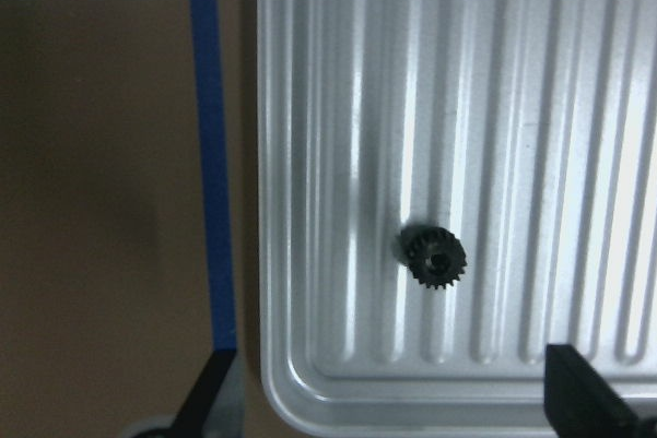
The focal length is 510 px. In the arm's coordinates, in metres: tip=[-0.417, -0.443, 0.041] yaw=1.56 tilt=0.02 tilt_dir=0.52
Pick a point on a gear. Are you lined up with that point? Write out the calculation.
Gear: at (435, 255)
Spot straight below the gripper: (380, 303)
Gap right in the image ~ 0.022 m
Gap up in the image ~ 0.022 m
Image right, in the arm's axes = (cos(yaw), sin(yaw)) = (cos(1.56), sin(1.56)) = (0.011, 1.000)
Image up, in the arm's axes = (-sin(yaw), cos(yaw)) = (-1.000, 0.011)
Move = gap right * image right + gap up * image up = 0.022 * (0.011, 1.000) + 0.022 * (-1.000, 0.011) = (-0.022, 0.022) m
Target = tip + move = (-0.417, -0.443) + (-0.022, 0.022) = (-0.439, -0.421) m
Distance to move = sqrt((-0.022)**2 + 0.022**2) = 0.031 m
Lined up (within 0.02 m)? 0.031 >= 0.02, so no
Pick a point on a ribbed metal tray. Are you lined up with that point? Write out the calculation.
Ribbed metal tray: at (479, 77)
Spot straight below the gripper: (380, 303)
Gap right in the image ~ 0.039 m
Gap up in the image ~ 0.088 m
Image right, in the arm's axes = (cos(yaw), sin(yaw)) = (cos(1.56), sin(1.56)) = (0.011, 1.000)
Image up, in the arm's axes = (-sin(yaw), cos(yaw)) = (-1.000, 0.011)
Move = gap right * image right + gap up * image up = 0.039 * (0.011, 1.000) + 0.088 * (-1.000, 0.011) = (-0.088, 0.040) m
Target = tip + move = (-0.417, -0.443) + (-0.088, 0.040) = (-0.505, -0.403) m
Distance to move = sqrt((-0.088)**2 + 0.040**2) = 0.097 m
Lined up (within 0.02 m)? 0.097 >= 0.02, so no
